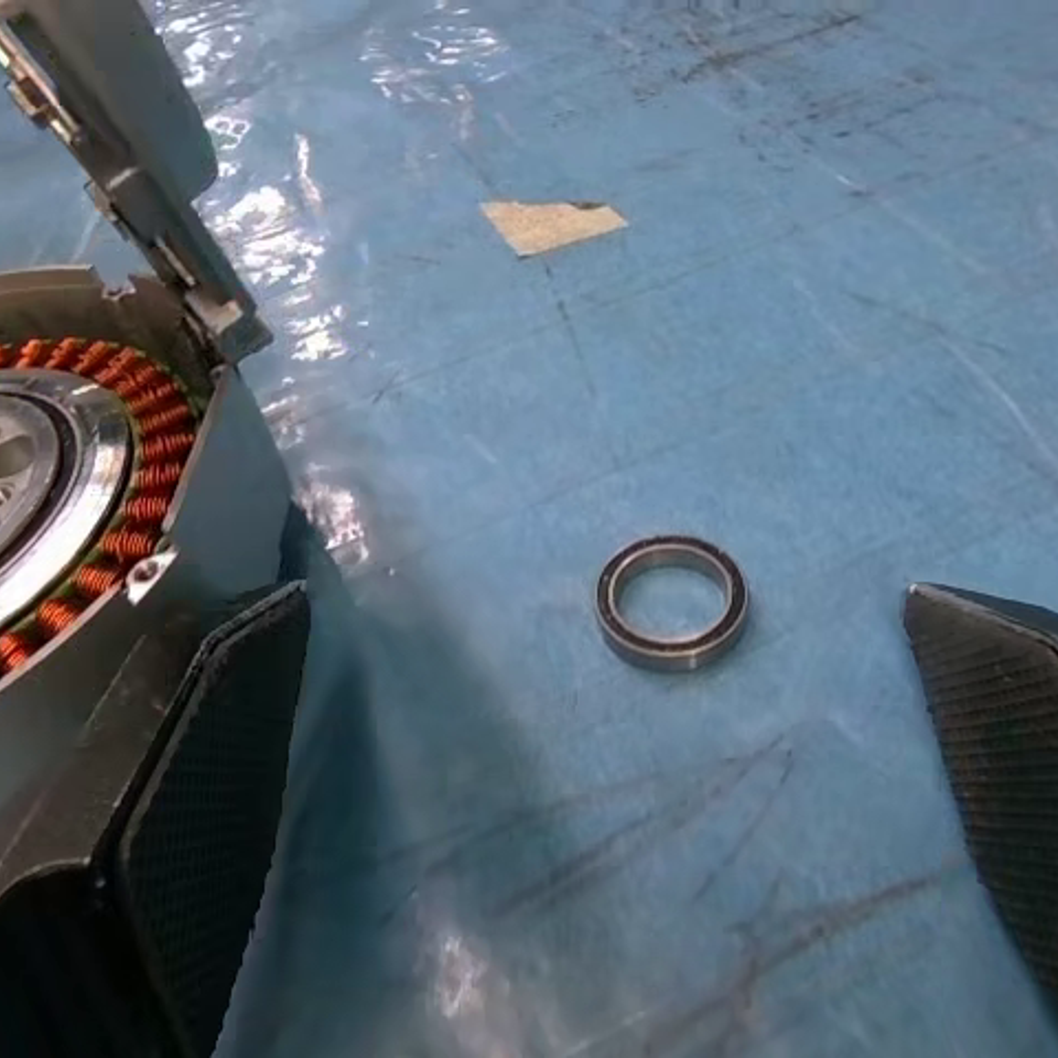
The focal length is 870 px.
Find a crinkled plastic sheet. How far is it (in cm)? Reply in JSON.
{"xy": [893, 336], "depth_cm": 14.9}
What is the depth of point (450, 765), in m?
0.108
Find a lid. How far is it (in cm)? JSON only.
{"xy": [93, 78], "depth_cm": 8.9}
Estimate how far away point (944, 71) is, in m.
0.215
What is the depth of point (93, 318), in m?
0.132
